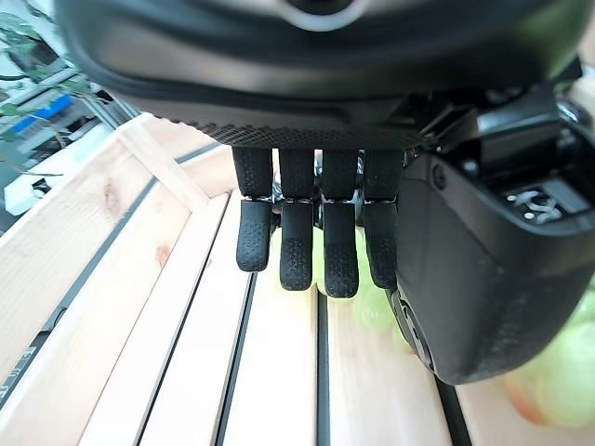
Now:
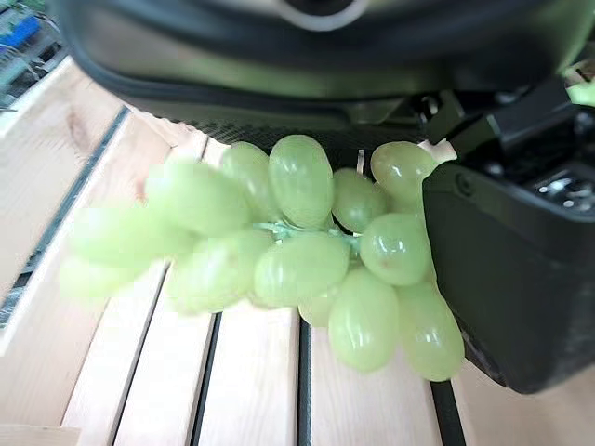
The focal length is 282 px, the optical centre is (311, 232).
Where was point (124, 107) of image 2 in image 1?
[153, 177]
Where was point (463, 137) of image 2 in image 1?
on the gripper
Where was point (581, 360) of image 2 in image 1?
on the gripper
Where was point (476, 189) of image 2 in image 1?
on the gripper
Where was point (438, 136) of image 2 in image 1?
on the gripper
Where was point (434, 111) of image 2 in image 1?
on the gripper
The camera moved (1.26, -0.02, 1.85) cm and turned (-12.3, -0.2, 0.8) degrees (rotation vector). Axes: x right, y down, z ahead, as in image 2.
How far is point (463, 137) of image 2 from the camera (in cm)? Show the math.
In image 1: it moves with the camera, so can't triangulate
Depth by eye ≈ 6.1 cm
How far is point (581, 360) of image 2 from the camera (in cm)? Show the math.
In image 1: it moves with the camera, so can't triangulate
Depth by eye ≈ 5.7 cm
